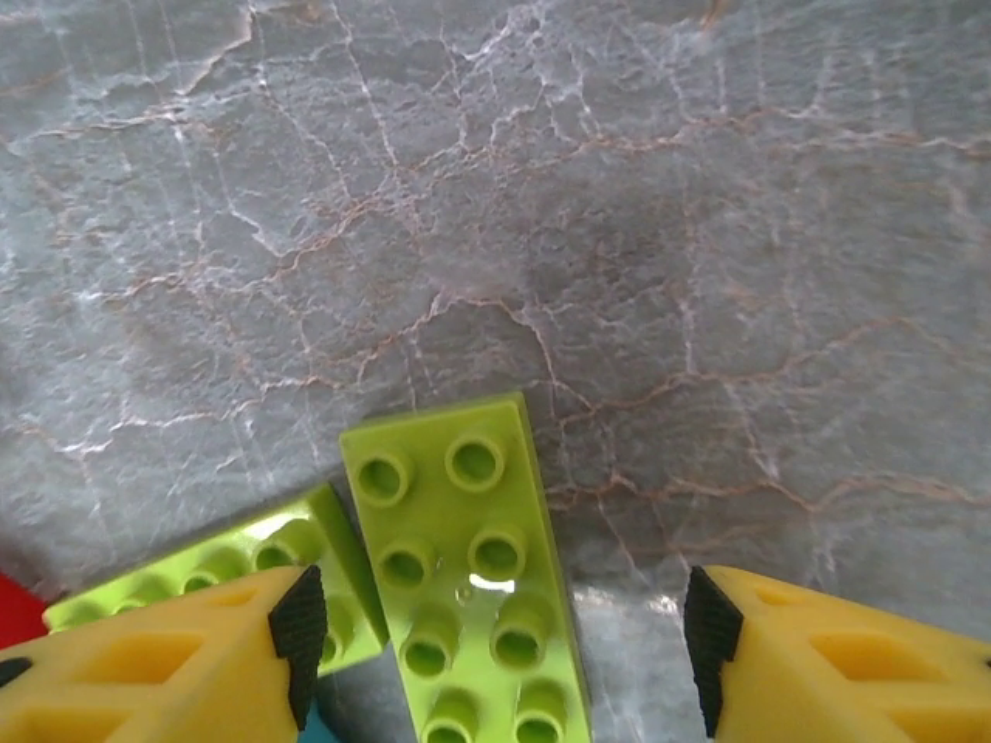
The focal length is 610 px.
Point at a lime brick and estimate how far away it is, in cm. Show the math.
Location: (445, 480)
Endpoints: (383, 603), (558, 564)
Span in pixels = √((558 - 383)² + (603 - 564)²) = 179 px
Physical span ≈ 3.2 cm
Distance = focal length · physical span / span in pixels = 610 · 3.2 / 179 = 10.9 cm
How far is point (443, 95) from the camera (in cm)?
10.1
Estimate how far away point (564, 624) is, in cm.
10.2
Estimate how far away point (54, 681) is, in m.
0.060
